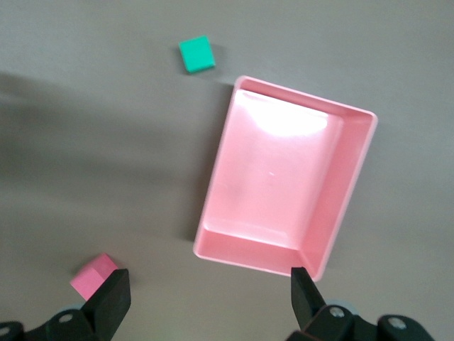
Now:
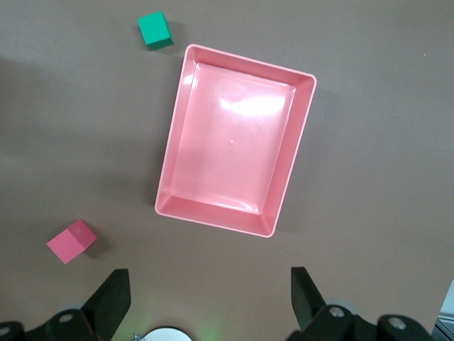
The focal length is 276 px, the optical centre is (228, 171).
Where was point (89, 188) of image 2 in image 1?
[117, 221]
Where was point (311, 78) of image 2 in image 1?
[370, 115]
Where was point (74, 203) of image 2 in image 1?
[99, 236]
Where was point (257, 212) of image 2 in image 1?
[295, 246]
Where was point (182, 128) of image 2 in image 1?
[220, 159]
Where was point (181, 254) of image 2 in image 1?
[213, 289]
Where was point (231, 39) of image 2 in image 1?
[277, 65]
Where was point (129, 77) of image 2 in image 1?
[164, 103]
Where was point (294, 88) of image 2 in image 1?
[341, 119]
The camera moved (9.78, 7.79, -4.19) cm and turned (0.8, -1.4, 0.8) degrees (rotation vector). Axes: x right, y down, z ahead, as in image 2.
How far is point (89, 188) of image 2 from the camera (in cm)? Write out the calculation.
In image 1: (117, 221)
Lens distortion: small
Corrected for the turn = (117, 221) rotated by (-0.8, 1.4, -0.8) degrees = (125, 226)
Disparity in y = 226 - 188 = 38 px
Pixels from centre = 226 - 171 = 55 px
Depth = (focal length * move down - pixels from centre * move ahead) / disparity = (276 * 7.79 - 55 * (-4.19)) / 38 = (2150.04 - (-230.45)) / 38 = 2380.49 / 38 = 62.6 cm
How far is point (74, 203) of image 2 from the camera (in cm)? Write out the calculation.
In image 1: (99, 236)
Lens distortion: small
Corrected for the turn = (99, 236) rotated by (-0.8, 1.4, -0.8) degrees = (108, 241)
Disparity in y = 241 - 203 = 38 px
Pixels from centre = 241 - 171 = 70 px
Depth = (focal length * move down - pixels from centre * move ahead) / disparity = (276 * 7.79 - 70 * (-4.19)) / 38 = (2150.04 - (-293.3)) / 38 = 2443.34 / 38 = 64.3 cm
